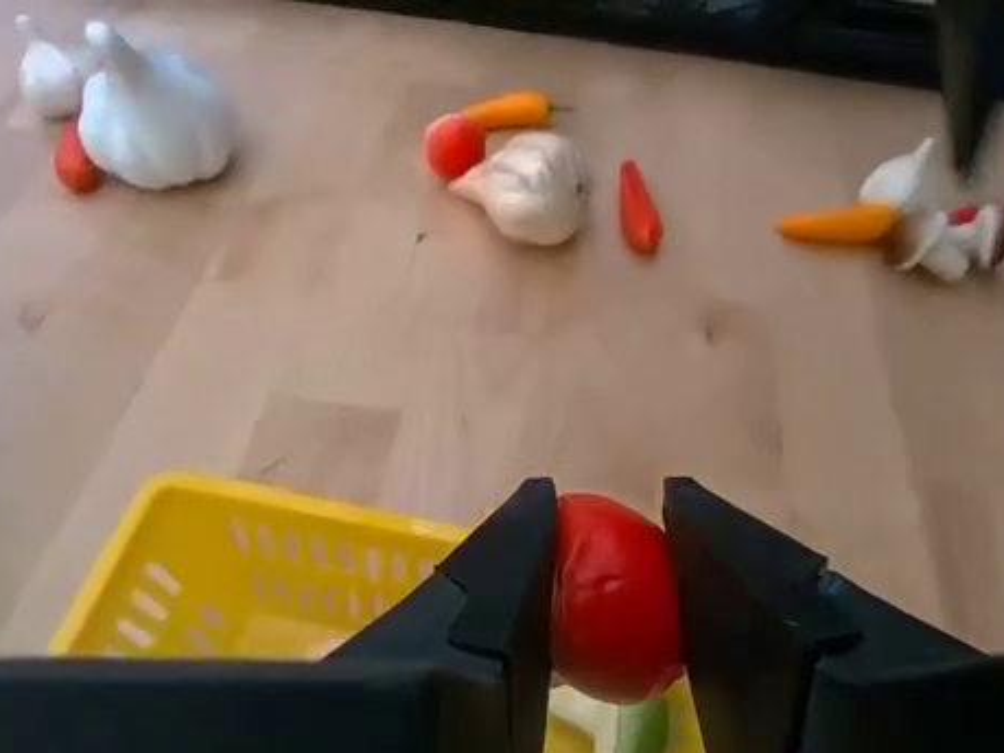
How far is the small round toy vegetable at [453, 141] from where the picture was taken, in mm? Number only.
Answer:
324
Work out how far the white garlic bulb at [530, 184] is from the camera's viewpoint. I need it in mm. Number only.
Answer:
282
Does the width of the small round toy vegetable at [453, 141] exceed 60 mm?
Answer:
No.
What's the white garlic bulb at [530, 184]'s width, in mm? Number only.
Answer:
45
